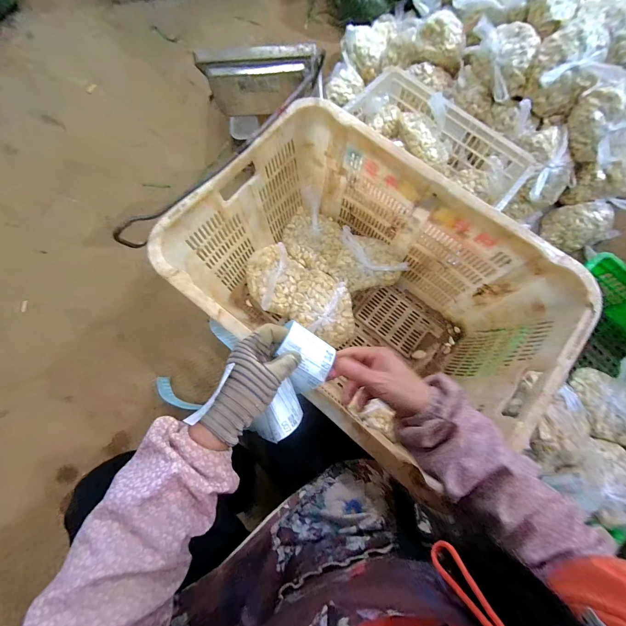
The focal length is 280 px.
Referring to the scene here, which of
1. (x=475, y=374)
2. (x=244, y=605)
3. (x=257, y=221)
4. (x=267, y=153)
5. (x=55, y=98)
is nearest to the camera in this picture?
(x=244, y=605)

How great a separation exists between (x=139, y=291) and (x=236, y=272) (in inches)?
12.67

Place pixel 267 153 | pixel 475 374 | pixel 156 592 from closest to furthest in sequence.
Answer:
1. pixel 156 592
2. pixel 267 153
3. pixel 475 374

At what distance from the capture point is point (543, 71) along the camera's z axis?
0.69 meters

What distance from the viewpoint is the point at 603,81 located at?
68.1cm

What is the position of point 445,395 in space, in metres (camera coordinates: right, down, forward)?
(0.153, 0.095, 0.323)

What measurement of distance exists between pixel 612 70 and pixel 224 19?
123.6cm

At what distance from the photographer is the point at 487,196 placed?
0.78 m

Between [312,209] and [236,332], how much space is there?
494 millimetres

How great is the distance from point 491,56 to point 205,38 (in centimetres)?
96.8

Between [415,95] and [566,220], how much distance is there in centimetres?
55.0

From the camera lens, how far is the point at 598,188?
78.1cm

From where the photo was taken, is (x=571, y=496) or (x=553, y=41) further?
(x=553, y=41)

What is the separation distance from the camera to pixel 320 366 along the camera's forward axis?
357 millimetres

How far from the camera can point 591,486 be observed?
1.898ft

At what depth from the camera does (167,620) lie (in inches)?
10.07

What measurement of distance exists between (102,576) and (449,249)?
728 millimetres

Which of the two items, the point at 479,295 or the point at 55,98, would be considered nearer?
the point at 479,295

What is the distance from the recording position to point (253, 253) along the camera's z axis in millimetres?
761

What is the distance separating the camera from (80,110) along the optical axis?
101.3cm

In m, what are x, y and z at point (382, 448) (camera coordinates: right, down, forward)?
(0.100, 0.197, 0.406)

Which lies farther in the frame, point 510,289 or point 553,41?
point 553,41

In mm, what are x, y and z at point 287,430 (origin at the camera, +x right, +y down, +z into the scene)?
(-29, 134, 319)
